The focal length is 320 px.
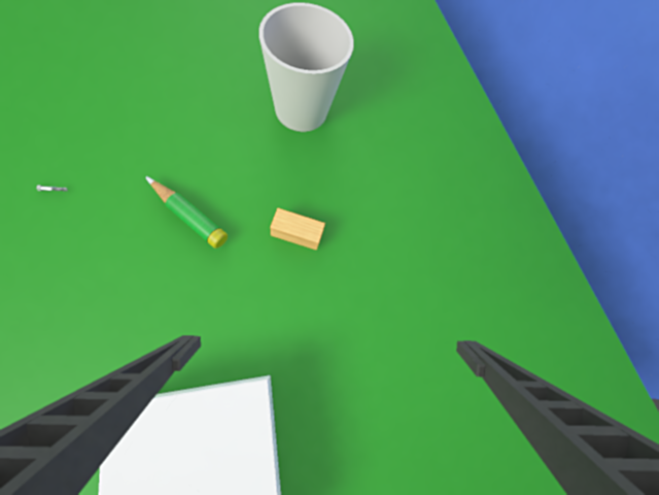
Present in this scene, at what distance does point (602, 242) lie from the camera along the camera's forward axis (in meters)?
0.541

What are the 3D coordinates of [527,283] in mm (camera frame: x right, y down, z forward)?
(199, 36, 326)

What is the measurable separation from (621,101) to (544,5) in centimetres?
21.3

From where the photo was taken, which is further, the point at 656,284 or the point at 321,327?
the point at 656,284

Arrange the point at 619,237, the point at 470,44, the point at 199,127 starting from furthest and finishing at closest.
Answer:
the point at 470,44
the point at 619,237
the point at 199,127

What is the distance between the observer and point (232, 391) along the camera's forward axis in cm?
21.4

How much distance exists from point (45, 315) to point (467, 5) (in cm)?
87.7

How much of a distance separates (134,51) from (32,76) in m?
0.099

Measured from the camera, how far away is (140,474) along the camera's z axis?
193 mm

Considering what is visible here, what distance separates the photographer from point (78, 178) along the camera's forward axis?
296 mm

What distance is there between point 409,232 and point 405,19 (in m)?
0.302

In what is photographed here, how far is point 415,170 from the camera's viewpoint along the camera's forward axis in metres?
0.351

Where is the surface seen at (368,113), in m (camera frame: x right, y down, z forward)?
(0.044, -0.151, 0.367)

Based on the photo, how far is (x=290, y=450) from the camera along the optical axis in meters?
0.250

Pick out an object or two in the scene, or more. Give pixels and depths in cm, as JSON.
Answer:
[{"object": "box", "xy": [199, 444], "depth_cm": 20.2}, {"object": "marker", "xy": [191, 216], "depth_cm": 28.3}, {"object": "cup", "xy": [305, 50], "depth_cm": 32.1}, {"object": "block", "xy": [297, 229], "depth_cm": 28.9}, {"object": "bolt", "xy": [50, 188], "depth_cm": 28.6}]

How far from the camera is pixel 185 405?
0.681 feet

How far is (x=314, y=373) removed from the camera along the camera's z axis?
270 millimetres

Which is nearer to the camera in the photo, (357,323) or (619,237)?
(357,323)
